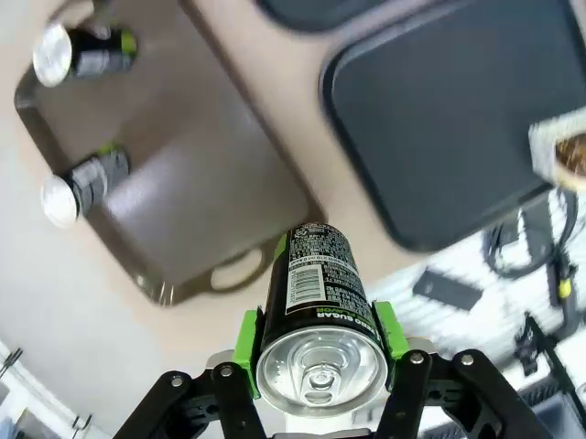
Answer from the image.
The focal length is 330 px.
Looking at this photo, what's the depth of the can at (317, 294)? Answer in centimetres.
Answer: Close to 12.9 centimetres.
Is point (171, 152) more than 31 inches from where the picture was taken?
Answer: No
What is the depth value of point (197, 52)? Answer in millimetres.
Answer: About 307 millimetres.
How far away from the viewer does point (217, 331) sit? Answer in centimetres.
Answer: I'd say 50.0 centimetres.
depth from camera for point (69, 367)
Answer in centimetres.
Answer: Point (69, 367) sits about 226.2 centimetres away.
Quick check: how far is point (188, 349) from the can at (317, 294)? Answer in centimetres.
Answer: The distance is about 48.6 centimetres.
